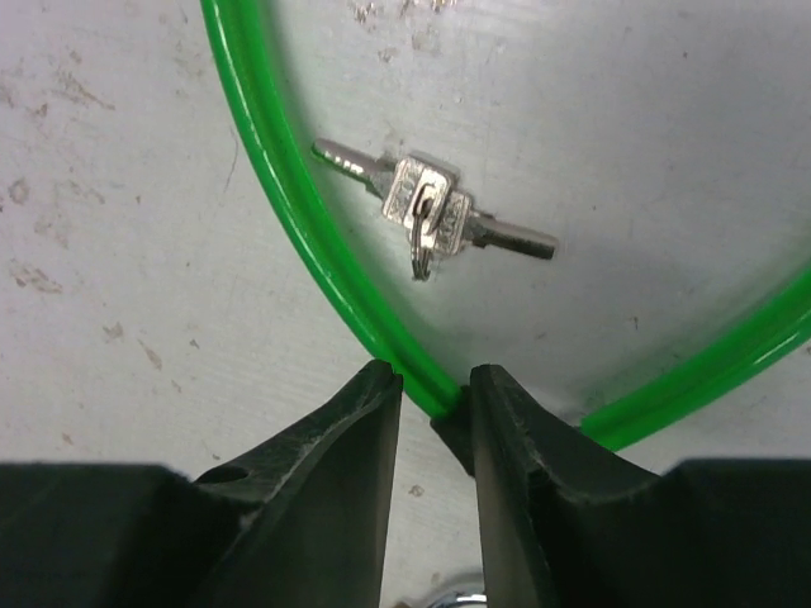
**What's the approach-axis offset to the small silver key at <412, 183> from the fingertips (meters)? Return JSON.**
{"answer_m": 0.038}

